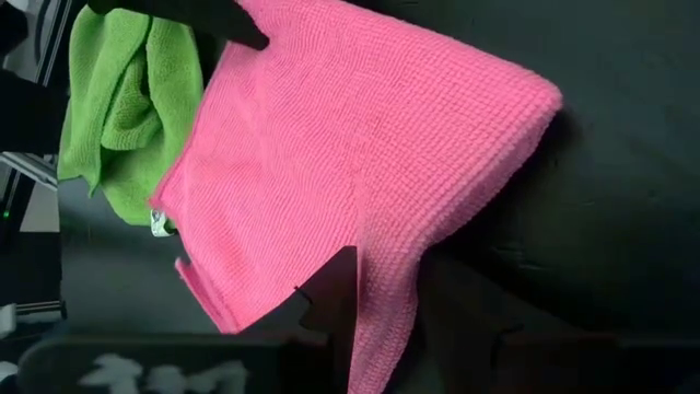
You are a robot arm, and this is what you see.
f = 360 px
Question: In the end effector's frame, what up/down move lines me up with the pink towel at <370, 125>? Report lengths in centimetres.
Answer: 3.7 cm up

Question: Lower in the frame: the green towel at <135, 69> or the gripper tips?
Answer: the gripper tips

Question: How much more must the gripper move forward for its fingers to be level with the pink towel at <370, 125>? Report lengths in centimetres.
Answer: 2.3 cm

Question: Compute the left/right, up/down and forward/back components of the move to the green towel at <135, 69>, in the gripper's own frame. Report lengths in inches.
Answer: 6.4 in left; 2.1 in up; 6.5 in forward

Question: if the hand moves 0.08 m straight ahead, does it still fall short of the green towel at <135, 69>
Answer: yes

